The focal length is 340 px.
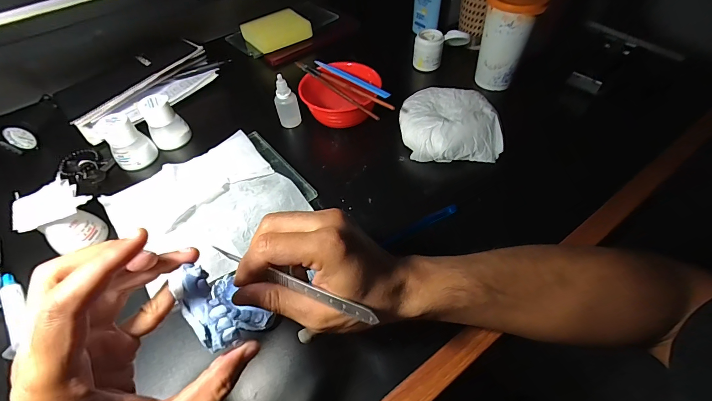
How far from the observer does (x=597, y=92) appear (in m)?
0.488

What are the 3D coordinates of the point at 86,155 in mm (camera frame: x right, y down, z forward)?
(-363, -60, 452)

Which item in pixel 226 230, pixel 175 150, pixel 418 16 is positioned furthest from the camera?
pixel 418 16

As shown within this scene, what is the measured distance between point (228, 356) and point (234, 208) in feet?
0.680

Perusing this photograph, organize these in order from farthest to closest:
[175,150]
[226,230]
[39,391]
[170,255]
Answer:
[175,150] > [226,230] > [170,255] > [39,391]

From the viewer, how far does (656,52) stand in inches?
18.49

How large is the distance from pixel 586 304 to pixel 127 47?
746mm

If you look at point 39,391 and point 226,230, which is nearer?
point 39,391

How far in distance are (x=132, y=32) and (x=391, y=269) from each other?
62.7 centimetres

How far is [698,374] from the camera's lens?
9.81 inches

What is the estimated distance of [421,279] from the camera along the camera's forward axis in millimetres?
257

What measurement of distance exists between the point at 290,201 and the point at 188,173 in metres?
0.133

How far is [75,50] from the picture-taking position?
1.785 ft

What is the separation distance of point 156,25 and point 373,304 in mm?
635

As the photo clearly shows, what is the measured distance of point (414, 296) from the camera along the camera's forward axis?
25.2 cm

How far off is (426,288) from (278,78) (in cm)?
33.1

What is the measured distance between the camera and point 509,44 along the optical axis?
17.59 inches

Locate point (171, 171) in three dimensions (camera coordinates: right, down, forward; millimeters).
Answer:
(-223, -34, 405)

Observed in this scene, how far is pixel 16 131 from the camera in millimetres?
466

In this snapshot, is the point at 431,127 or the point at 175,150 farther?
the point at 175,150

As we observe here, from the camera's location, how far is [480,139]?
0.411 m

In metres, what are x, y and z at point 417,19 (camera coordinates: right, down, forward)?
(0.111, -0.324, 0.602)
